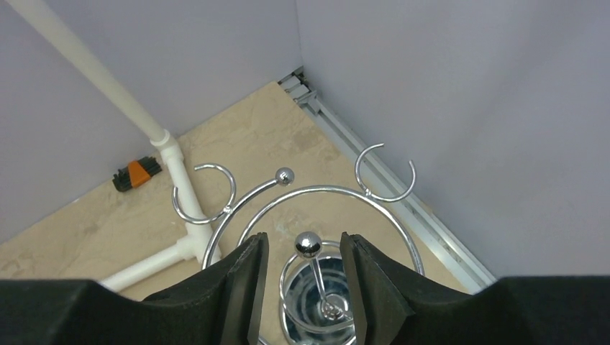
Between the spot at [8, 220] and the spot at [561, 67], the one that lies farther from the camera is the spot at [8, 220].
Between the spot at [417, 201] and the spot at [93, 108], the one that lies farther from the camera is the spot at [417, 201].
Between the spot at [504, 14] and the spot at [404, 249], the one that lies farther from the camera is the spot at [404, 249].
The depth of the spot at [381, 173] is 0.521 m.
The straight-line distance between the spot at [561, 67] and the spot at [93, 108] is 0.527 m.
